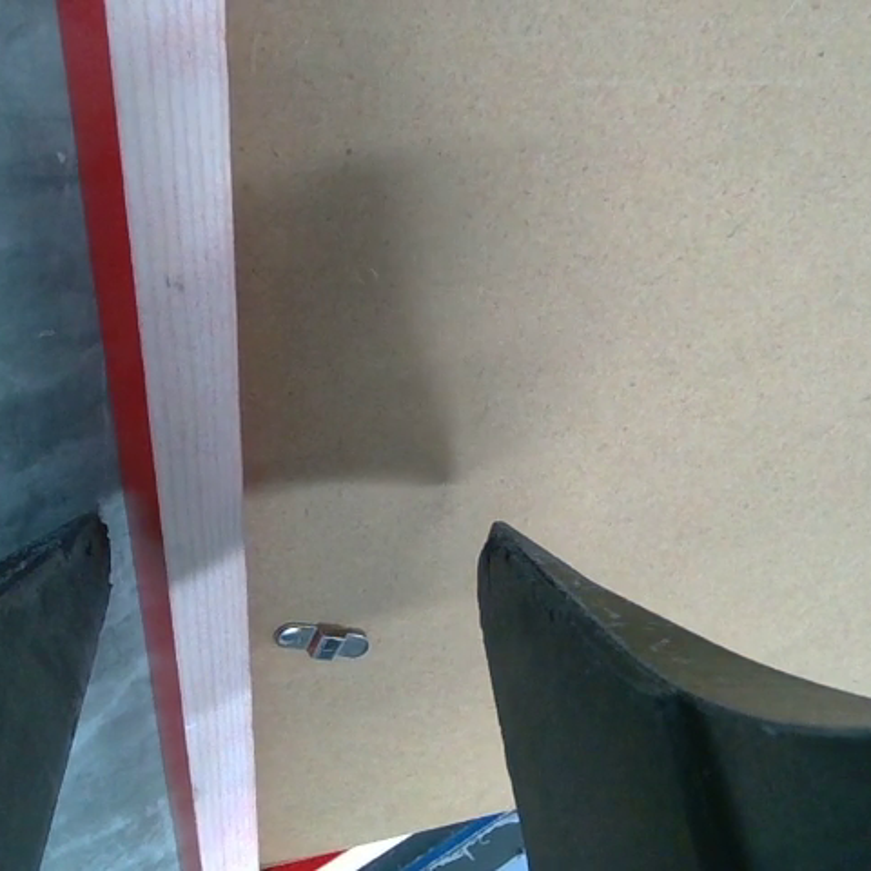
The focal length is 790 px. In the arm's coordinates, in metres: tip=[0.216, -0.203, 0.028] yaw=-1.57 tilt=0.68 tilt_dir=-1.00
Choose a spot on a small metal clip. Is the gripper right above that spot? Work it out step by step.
Small metal clip: at (318, 639)
Where the gripper would land: (257, 500)
Offset right in the image ≈ 0.014 m
Offset up in the image ≈ -0.044 m
Image right, in the arm's axes = (cos(yaw), sin(yaw)) = (cos(-1.57), sin(-1.57)) = (0.001, -1.000)
Image up, in the arm's axes = (-sin(yaw), cos(yaw)) = (1.000, 0.001)
Move = offset right × image right + offset up × image up = 0.014 × (0.001, -1.000) + (-0.044) × (1.000, 0.001) = (-0.044, -0.014) m
Target = tip + move = (0.216, -0.203) + (-0.044, -0.014) = (0.172, -0.217) m
Length of the move = √((-0.044)² + (-0.014)²) = 0.046 m
Lined up (within 0.02 m)? 0.046 ≥ 0.02, so no
